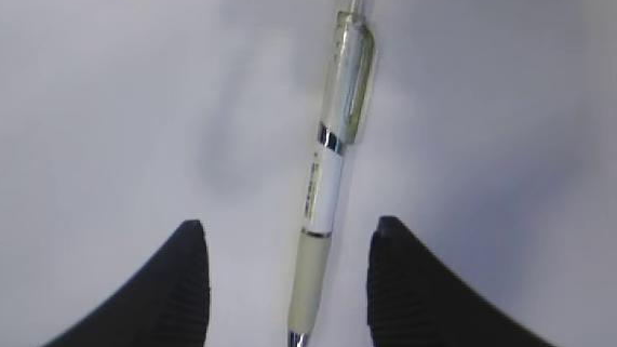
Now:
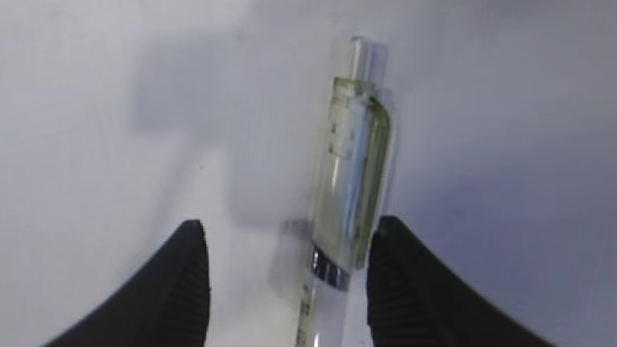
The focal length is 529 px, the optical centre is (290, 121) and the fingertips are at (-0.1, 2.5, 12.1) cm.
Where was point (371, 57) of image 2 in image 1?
[363, 0]
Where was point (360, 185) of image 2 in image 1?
[354, 84]
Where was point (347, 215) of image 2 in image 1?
[345, 103]
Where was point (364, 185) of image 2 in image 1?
[356, 85]
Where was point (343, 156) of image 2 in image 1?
[343, 63]
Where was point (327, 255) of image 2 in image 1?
[331, 130]
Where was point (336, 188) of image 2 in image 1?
[338, 85]
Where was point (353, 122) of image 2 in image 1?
[350, 40]
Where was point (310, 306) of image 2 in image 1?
[318, 165]
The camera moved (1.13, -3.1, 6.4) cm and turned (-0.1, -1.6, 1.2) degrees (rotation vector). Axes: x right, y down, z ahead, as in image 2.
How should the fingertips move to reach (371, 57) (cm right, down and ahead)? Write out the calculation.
Same point in image 1: (363, 0)
Lens distortion: small
Without the rotation = (363, 0) rotated by (0.1, 1.6, -1.2) degrees = (376, -3)
Disparity in y = -3 - 57 = -60 px
Pixels from centre = -3 - 121 = -124 px
Depth = (focal length * move down - pixels from centre * move ahead) / disparity = (529 * (-3.1) - (-124) * 6.4) / (-60) = (-1639.9 - (-793.6)) / (-60) = -846.3 / (-60) = 14.1 cm
Right of the camera = (x - centre x) * depth / focal length = (371 - 290) * 14.1 / 529 = 2.2 cm
Down from the camera = (y - centre y) * depth / focal length = (57 - 121) * 14.1 / 529 = -1.7 cm
From the fingertips = (right, down, depth) - fingertips = (2.2, -1.7, 14.1) - (-0.1, 2.5, 12.1) = (2.3, -4.2, 2.0) cm
Is that point where the fingertips would close? no
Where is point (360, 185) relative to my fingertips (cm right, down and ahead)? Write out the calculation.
Same point in image 1: (354, 84)
Lens distortion: small
Without the rotation = (354, 84) rotated by (0.1, 1.6, -1.2) degrees = (368, 81)
Disparity in y = 81 - 185 = -104 px
Pixels from centre = 81 - 121 = -40 px
Depth = (focal length * move down - pixels from centre * move ahead) / disparity = (529 * (-3.1) - (-40) * 6.4) / (-104) = (-1639.9 - (-256)) / (-104) = -1383.9 / (-104) = 13.3 cm
Right of the camera = (x - centre x) * depth / focal length = (360 - 290) * 13.3 / 529 = 1.8 cm
Down from the camera = (y - centre y) * depth / focal length = (185 - 121) * 13.3 / 529 = 1.6 cm
From the fingertips = (right, down, depth) - fingertips = (1.8, 1.6, 13.3) - (-0.1, 2.5, 12.1) = (1.9, -0.9, 1.2) cm
Is that point where the fingertips would close? maybe
